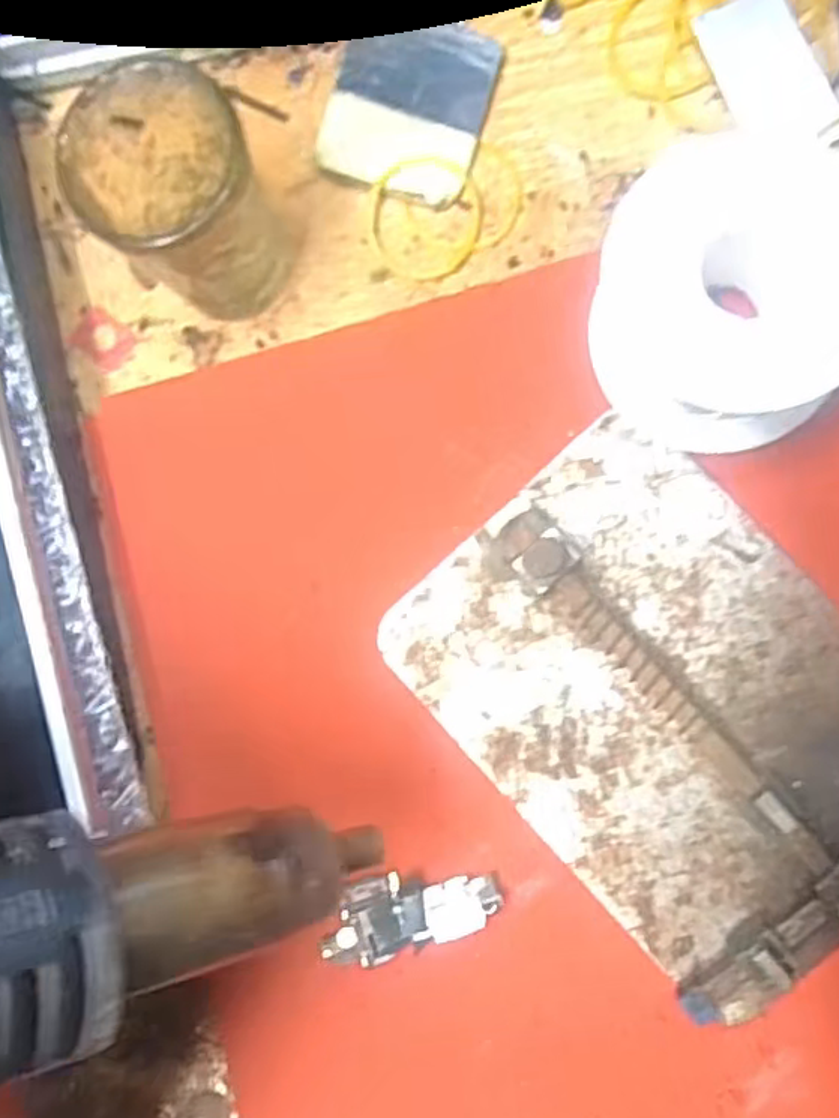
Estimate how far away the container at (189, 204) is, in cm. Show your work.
Edge pixels: (118, 66), (239, 320)
Real span ~ 6.1 cm
Span in pixels = sqrt((239 - 118)**2 + (320 - 66)**2) = 281 px
Focal length ~ 890 px
Distance = focal length * real span / span in pixels = 890 * 6.1 / 281 = 19.3 cm
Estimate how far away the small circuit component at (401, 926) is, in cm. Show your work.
Edge pixels: (320, 947), (501, 889)
Real span ~ 4.3 cm
Span in pixels = sqrt((501 - 320)**2 + (947 - 889)**2) = 190 px
Distance = focal length * real span / span in pixels = 890 * 4.3 / 190 = 20.1 cm
